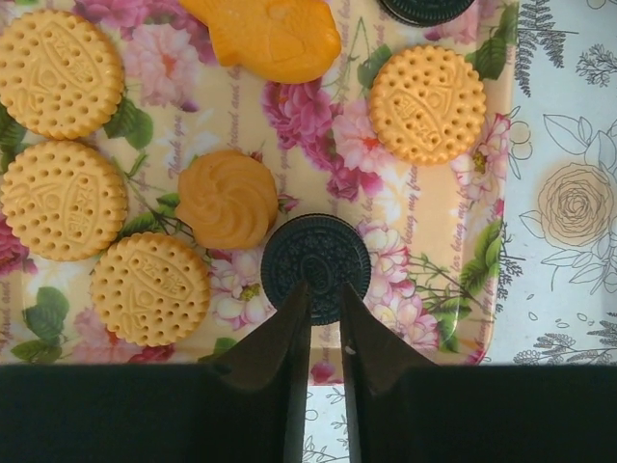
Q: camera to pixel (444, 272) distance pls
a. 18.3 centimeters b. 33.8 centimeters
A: a
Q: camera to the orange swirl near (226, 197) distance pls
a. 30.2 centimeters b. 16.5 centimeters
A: b
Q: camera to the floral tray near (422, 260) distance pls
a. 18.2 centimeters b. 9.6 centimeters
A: a
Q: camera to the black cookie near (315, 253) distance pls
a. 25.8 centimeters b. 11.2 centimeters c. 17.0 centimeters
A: c
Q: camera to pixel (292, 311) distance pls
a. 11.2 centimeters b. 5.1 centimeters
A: a
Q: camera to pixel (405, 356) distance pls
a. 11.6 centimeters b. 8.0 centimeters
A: b
